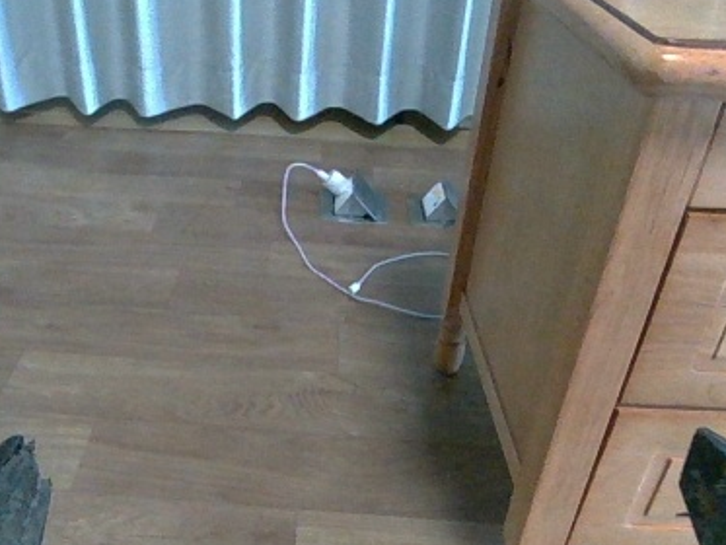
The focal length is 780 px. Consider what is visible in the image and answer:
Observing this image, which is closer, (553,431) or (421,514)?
(553,431)

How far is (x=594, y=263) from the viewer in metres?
0.505

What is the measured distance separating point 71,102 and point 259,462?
117.9cm

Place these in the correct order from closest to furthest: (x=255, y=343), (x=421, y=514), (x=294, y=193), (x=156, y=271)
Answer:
(x=421, y=514), (x=255, y=343), (x=156, y=271), (x=294, y=193)

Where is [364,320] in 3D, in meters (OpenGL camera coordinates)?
(0.001, -0.068, -1.109)

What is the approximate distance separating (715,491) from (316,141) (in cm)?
162.9

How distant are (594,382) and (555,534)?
0.160 meters

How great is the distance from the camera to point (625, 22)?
1.493 feet

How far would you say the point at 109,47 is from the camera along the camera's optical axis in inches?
63.45

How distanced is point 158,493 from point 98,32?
1.130 metres

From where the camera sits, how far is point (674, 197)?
0.466 metres

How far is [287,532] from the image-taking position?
0.767 meters

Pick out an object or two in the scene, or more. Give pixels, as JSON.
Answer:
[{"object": "white cord", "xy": [300, 252]}]

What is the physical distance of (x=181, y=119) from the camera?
1.737 metres

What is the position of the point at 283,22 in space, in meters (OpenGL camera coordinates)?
(-0.167, 0.514, -1.617)

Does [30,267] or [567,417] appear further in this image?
[30,267]

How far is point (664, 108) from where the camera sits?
43.4cm

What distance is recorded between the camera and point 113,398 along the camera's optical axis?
36.18 inches
